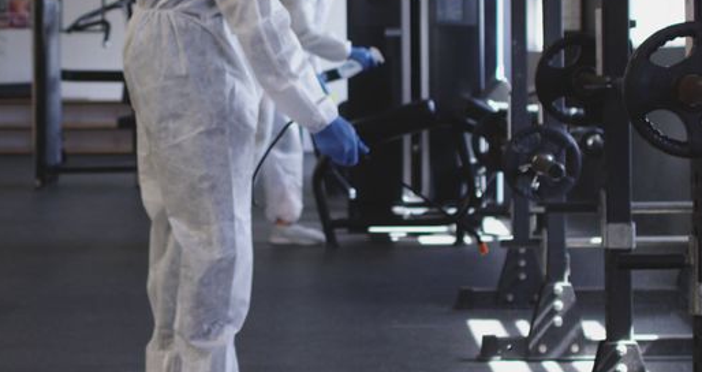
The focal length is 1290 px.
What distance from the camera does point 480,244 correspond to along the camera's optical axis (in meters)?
5.00

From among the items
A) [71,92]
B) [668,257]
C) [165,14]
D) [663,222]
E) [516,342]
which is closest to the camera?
[668,257]

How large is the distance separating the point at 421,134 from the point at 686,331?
7.99ft

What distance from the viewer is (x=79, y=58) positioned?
12.2 m

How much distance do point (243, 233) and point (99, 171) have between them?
5.63 m

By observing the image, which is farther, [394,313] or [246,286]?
[394,313]

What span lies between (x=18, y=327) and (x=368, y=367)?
52.0 inches

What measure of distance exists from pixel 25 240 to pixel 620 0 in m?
4.36

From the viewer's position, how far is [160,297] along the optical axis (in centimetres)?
302

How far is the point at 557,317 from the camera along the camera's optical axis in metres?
3.96

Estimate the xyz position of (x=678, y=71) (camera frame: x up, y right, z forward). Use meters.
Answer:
(0.18, 0.50, 2.02)

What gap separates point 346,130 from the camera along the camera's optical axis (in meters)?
2.84

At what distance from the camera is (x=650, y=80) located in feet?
6.53

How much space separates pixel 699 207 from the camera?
2158 mm

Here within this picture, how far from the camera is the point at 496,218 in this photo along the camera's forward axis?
744 centimetres

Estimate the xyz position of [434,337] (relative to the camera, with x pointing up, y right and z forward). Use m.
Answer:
(-0.49, 0.27, 4.31)

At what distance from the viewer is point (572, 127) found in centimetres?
395

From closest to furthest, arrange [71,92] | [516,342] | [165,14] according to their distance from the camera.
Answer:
[165,14] → [516,342] → [71,92]

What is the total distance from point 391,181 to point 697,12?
4.49 meters

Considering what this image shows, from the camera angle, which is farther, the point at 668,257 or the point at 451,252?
the point at 451,252

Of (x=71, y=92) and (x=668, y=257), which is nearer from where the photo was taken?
(x=668, y=257)

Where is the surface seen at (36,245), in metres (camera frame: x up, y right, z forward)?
(-0.30, -1.56, 6.34)

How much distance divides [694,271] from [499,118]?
2687 millimetres
